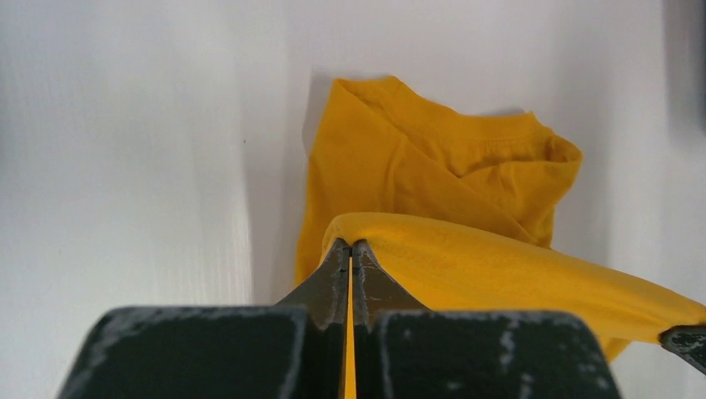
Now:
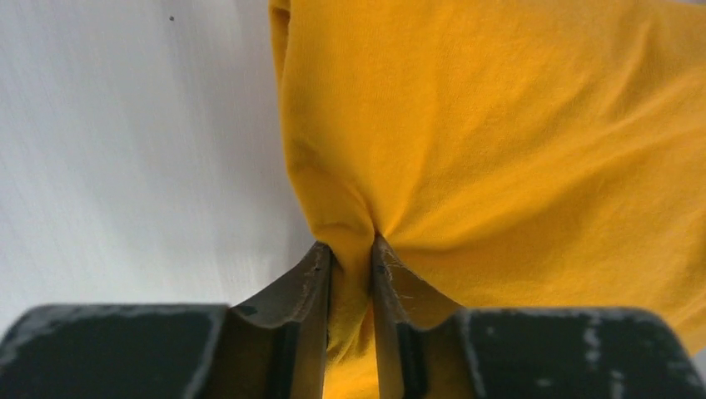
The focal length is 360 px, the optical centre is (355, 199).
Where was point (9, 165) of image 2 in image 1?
[155, 208]
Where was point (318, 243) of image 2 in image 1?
on the gripper
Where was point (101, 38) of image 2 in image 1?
[211, 149]
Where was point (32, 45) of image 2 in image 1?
[182, 152]
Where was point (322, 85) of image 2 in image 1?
[310, 167]
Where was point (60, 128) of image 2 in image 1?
[184, 189]
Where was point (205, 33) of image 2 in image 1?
[257, 146]
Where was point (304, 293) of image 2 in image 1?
on the gripper
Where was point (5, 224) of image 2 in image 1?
[144, 240]
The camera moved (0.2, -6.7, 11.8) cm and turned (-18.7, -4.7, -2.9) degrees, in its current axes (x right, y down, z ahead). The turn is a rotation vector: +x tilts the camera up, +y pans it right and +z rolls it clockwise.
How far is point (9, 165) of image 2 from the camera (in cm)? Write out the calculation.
Same point in image 1: (155, 208)
Lens distortion: small
With the camera's turn undone = (155, 208) rotated by (18.7, 4.7, 2.9) degrees = (186, 79)
Shift in x = 186 - 9 = 177 px
Pixels from centre = 186 - 355 = -169 px
Depth = (focal length · move right - pixels from centre · move ahead) / shift = (360 · 0.2 - (-169) · 11.8) / 177 = (72 - (-1994.2)) / 177 = 2066.2 / 177 = 11.7 cm
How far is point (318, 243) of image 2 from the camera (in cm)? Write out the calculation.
Same point in image 1: it moves with the camera, so can't triangulate
Depth ≈ 13.1 cm
